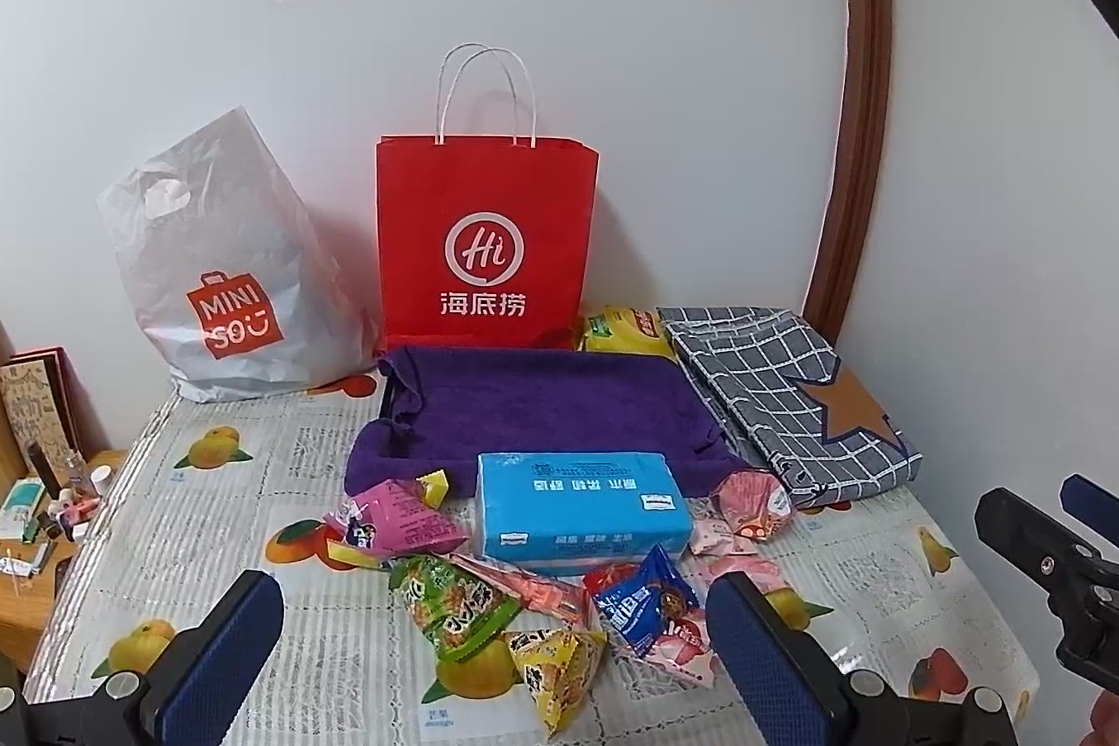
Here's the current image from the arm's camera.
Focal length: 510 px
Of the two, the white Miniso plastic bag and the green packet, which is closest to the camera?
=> The green packet.
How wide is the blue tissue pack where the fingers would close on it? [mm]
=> Roughly 91 millimeters.
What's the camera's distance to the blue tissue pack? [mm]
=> Roughly 347 millimeters.
